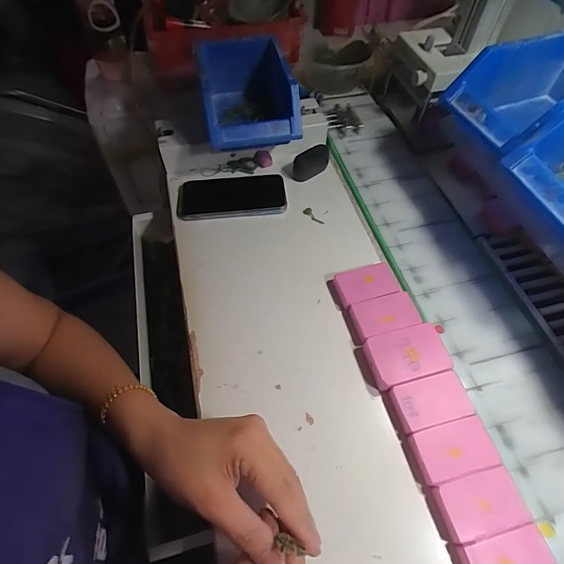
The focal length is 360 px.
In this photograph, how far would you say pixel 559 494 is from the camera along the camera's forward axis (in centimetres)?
31.8

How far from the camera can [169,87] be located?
0.725 m

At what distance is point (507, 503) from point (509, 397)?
10.0cm

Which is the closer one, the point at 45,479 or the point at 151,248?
the point at 45,479

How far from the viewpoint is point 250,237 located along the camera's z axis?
0.486m

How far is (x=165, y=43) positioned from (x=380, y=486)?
80.1cm

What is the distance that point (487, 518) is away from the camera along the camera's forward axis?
0.984 feet

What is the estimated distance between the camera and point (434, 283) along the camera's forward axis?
435 mm

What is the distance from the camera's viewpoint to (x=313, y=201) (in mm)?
510

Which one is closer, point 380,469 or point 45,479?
point 45,479

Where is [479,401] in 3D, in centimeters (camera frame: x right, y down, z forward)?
(19.7, 11.9, 36.0)

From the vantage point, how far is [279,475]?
0.251 meters

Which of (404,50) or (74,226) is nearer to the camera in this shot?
(404,50)

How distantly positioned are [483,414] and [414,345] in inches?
3.56

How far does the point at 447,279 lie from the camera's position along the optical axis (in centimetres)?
43.8

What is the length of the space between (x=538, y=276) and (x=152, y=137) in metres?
0.727

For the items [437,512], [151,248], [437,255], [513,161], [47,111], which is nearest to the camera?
[437,512]

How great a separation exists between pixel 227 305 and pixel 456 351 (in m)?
0.261

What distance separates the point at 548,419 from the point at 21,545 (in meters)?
0.443

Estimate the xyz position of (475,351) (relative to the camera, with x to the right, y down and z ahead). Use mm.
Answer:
(209, 75, 391)

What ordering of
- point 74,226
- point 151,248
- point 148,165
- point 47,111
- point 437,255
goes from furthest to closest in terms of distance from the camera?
1. point 74,226
2. point 47,111
3. point 148,165
4. point 151,248
5. point 437,255

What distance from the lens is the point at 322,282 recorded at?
44.5cm

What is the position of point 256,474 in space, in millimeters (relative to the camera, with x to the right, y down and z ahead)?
(-17, 131, 245)
